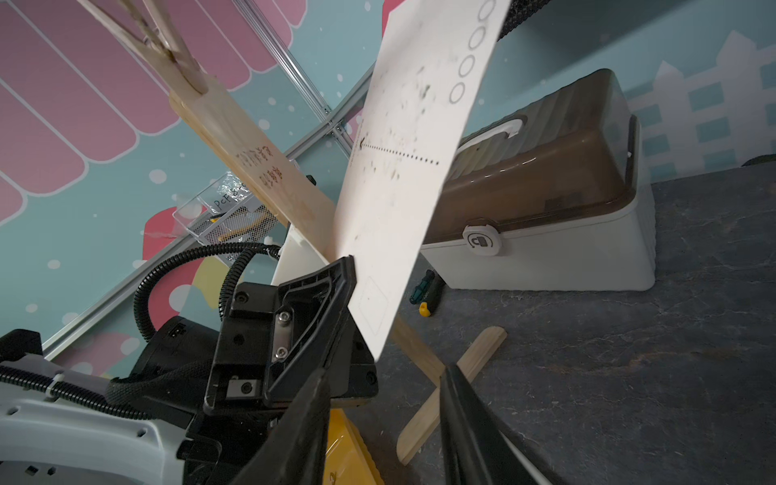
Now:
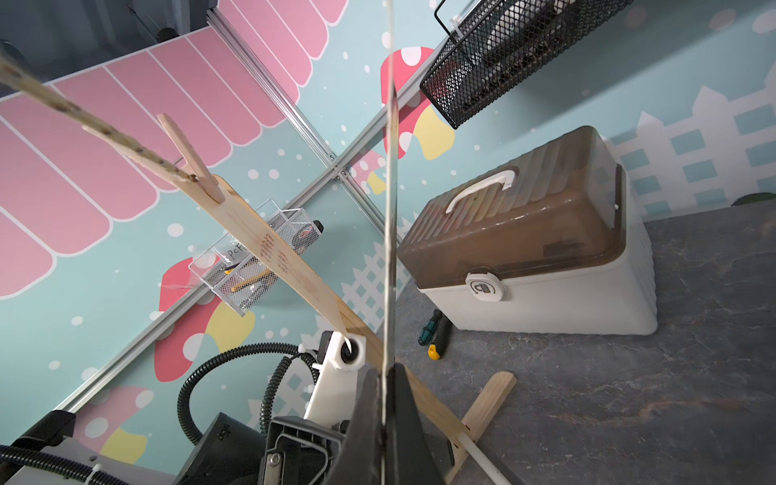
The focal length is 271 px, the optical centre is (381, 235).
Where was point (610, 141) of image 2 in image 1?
[624, 94]
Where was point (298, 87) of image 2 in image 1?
[291, 29]
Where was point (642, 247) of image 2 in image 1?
[646, 206]
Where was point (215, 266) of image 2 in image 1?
[201, 217]
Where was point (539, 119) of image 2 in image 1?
[551, 69]
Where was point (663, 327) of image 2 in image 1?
[659, 283]
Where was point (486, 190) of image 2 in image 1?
[490, 140]
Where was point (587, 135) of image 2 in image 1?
[604, 77]
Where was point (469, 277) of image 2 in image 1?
[467, 229]
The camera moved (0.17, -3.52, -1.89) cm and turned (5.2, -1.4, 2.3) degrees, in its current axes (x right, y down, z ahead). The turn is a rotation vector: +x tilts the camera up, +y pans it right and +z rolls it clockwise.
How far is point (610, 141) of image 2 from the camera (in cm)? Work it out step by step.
In image 1: (624, 94)
Lens distortion: small, but non-square pixels can throw off triangulation
Depth ≈ 45.4 cm
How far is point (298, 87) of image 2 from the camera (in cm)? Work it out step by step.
In image 1: (291, 29)
Lens distortion: small, but non-square pixels can throw off triangulation
Depth ≈ 80.4 cm
